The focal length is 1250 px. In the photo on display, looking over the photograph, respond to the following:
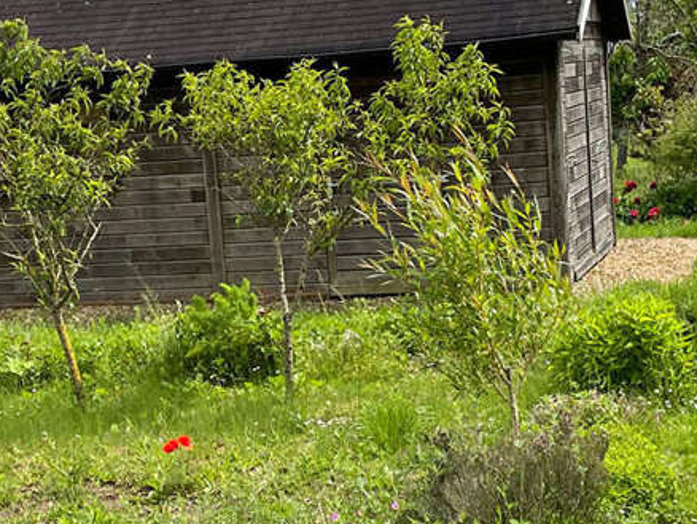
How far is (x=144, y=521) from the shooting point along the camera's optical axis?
262 inches

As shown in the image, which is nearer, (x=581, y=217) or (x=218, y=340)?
(x=218, y=340)

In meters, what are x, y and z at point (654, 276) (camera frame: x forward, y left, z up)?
(13.90, -3.42, -0.16)

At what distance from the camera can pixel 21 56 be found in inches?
369

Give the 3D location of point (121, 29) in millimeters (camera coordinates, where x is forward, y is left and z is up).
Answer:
(16207, 2913, 2979)

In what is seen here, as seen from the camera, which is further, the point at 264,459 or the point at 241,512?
the point at 264,459

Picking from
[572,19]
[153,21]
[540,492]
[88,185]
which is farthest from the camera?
[153,21]

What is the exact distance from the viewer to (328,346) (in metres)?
10.4

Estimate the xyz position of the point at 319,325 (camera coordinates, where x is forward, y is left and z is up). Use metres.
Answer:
(11.32, 0.27, -0.58)

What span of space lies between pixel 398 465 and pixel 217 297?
3708mm

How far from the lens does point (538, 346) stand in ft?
21.9

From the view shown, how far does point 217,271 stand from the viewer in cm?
1545

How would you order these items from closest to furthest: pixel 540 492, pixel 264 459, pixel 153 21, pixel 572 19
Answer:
pixel 540 492 → pixel 264 459 → pixel 572 19 → pixel 153 21

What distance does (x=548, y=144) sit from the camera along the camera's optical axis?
14.4 metres

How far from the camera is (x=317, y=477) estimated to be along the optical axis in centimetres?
716

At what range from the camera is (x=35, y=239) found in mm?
9615

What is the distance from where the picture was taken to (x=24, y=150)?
29.9 feet

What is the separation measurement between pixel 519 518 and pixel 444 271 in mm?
1418

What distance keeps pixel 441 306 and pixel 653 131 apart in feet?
58.8

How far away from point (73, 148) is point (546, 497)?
5.44 m

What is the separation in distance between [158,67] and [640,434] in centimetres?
972

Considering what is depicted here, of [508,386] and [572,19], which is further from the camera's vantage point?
[572,19]

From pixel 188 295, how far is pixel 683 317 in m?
7.68
